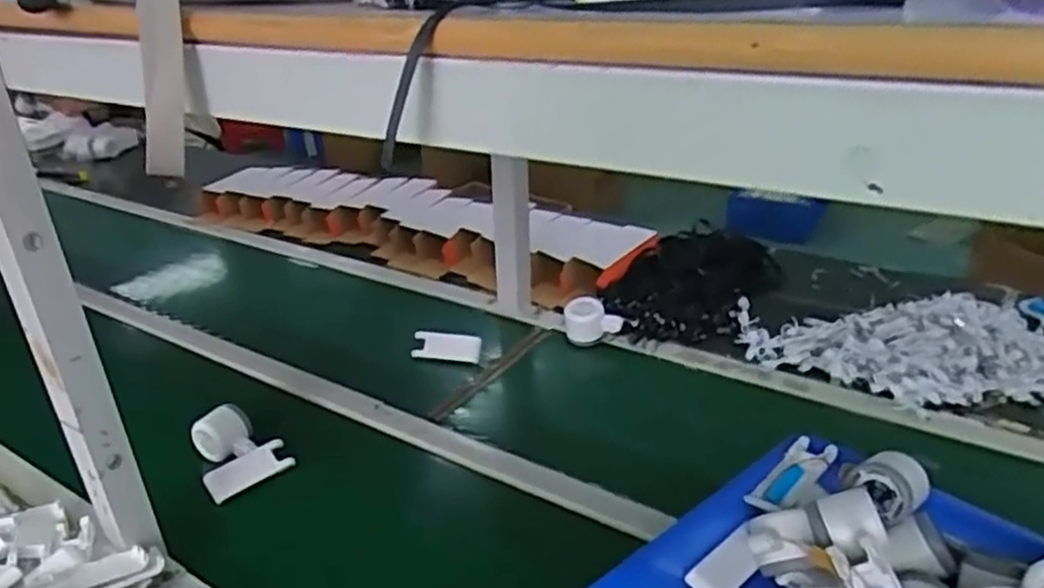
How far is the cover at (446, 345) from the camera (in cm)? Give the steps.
Opposite edges: (411, 351), (480, 358)
True size ≈ 10.3 cm
Size in the image = √((480 − 411)² + (358 − 351)²) = 69 px
Focal length ≈ 780 px
Distance = focal length × true size / size in the image = 780 × 10.3 / 69 = 116.4 cm
